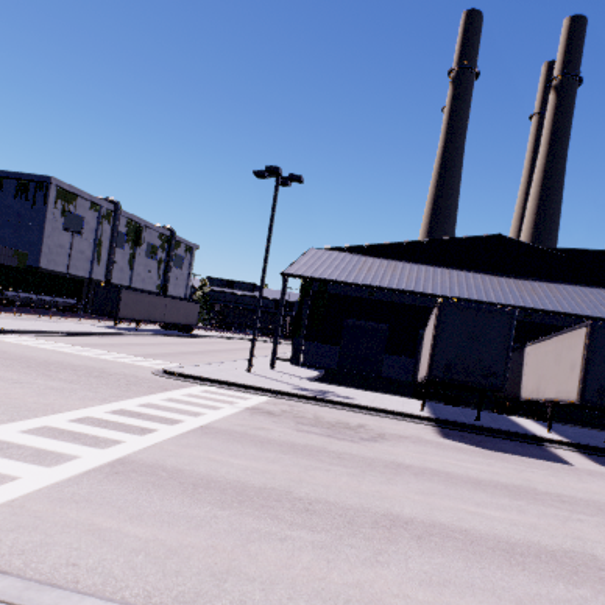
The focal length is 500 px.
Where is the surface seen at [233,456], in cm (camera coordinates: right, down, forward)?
(-142, 325, 1022)

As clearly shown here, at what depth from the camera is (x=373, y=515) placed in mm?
7828

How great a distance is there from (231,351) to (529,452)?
2954cm

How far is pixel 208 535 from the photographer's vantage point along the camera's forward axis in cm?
630

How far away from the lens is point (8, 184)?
211 feet

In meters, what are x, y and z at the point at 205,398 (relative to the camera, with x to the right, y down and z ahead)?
(-3.25, 3.34, 16.83)

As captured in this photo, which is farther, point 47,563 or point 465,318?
point 465,318

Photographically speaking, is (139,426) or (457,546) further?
(139,426)

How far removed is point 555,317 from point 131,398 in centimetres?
2617

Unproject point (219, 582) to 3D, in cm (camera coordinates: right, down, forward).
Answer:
(-89, 305, 519)

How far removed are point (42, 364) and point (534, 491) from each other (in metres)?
17.4

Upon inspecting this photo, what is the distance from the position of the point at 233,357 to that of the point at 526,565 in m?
30.0

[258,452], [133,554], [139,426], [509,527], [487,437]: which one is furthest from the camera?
[487,437]

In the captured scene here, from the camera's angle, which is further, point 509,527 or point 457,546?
point 509,527

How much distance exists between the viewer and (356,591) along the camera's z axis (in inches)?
210

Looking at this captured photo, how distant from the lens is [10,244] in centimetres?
6377

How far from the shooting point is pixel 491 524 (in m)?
8.13

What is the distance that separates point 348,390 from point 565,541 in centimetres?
1567

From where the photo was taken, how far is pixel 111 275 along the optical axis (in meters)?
73.6

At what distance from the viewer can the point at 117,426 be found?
11.4 m

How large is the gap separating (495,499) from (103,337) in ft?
105

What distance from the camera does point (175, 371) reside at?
2061cm

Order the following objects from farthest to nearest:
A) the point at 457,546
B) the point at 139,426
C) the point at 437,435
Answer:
the point at 437,435
the point at 139,426
the point at 457,546
